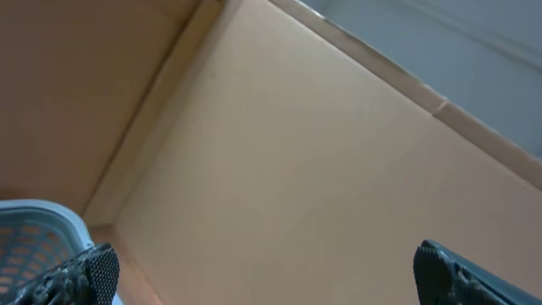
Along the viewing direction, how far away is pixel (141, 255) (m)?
0.801 m

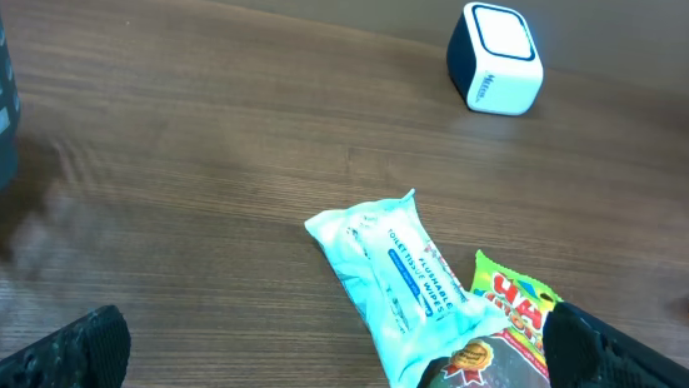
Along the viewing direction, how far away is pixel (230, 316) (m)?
0.242 m

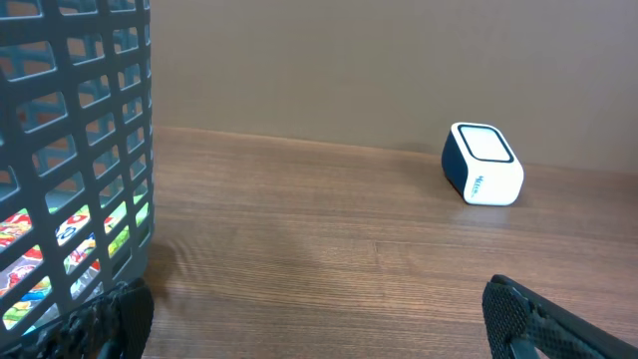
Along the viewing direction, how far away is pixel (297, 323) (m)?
0.280 m

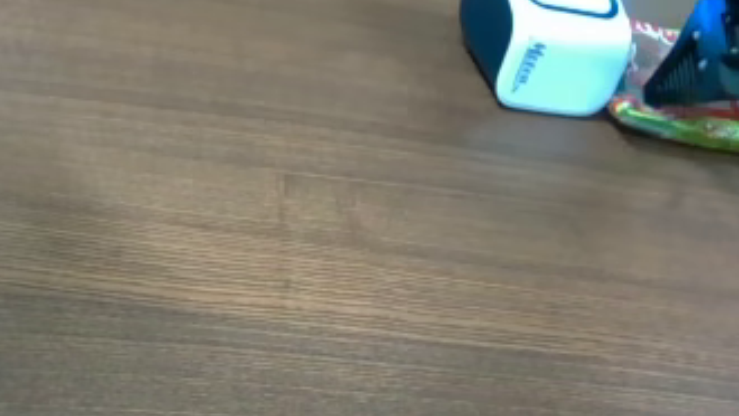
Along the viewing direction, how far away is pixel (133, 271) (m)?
0.300 m

